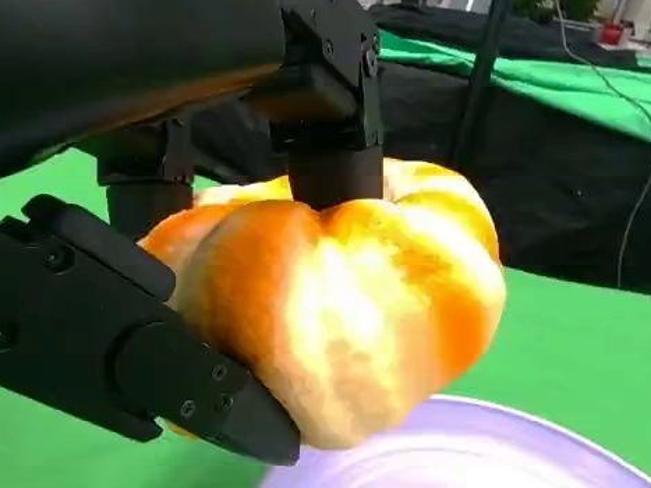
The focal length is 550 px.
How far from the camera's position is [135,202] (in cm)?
15.0

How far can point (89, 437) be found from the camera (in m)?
0.24

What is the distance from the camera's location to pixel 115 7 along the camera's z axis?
6.3 centimetres

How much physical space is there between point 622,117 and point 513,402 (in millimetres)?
517

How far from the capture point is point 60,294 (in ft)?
0.26

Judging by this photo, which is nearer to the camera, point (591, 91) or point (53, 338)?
point (53, 338)

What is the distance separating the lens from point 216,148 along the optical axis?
84.8 centimetres

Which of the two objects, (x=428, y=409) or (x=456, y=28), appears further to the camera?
(x=456, y=28)

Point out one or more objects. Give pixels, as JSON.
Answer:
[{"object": "roll", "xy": [360, 292]}]

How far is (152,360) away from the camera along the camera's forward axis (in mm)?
89

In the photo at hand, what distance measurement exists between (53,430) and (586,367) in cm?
29.8

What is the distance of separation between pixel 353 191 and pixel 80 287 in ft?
0.25

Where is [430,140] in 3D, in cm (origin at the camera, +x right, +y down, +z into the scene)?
(13.8, -13.9, 73.7)

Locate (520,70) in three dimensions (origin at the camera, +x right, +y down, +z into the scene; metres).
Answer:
(0.261, -0.234, 0.739)

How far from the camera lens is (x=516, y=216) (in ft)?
2.48

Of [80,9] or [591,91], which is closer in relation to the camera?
[80,9]

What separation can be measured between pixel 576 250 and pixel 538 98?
0.21 meters

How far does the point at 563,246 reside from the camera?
74.8 centimetres
